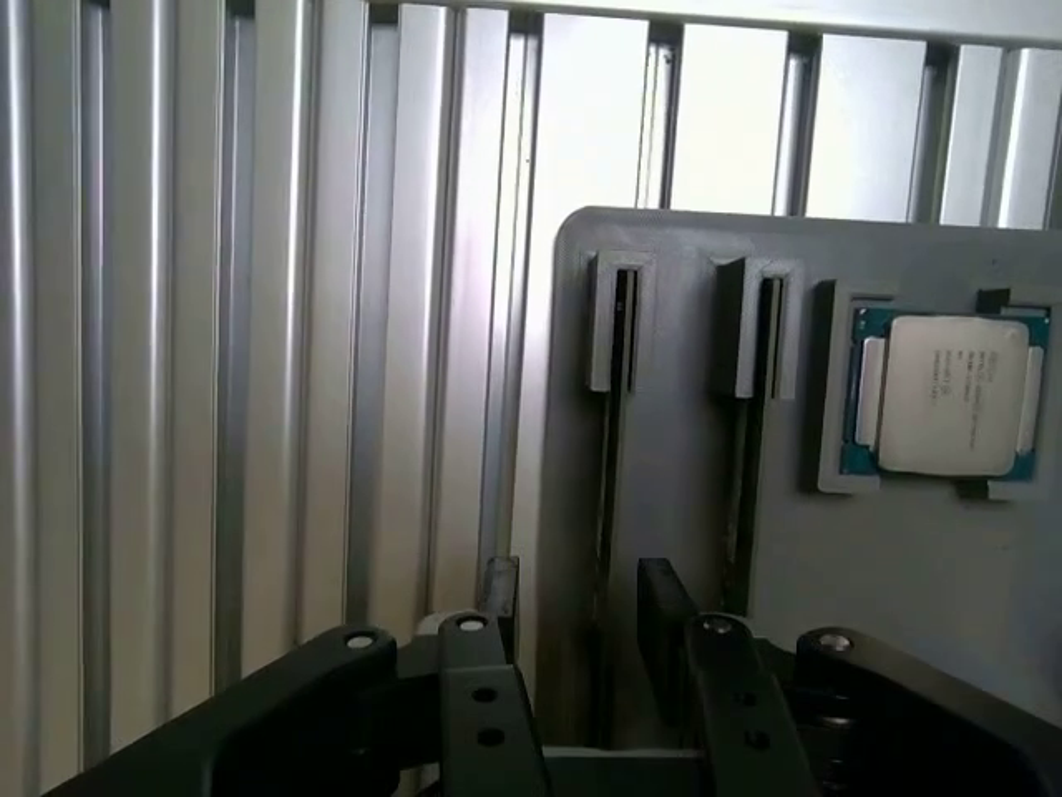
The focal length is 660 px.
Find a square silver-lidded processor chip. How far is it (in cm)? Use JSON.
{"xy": [953, 366], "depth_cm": 17.1}
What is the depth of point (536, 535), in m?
0.194
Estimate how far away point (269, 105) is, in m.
0.185
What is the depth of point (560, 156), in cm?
18.7
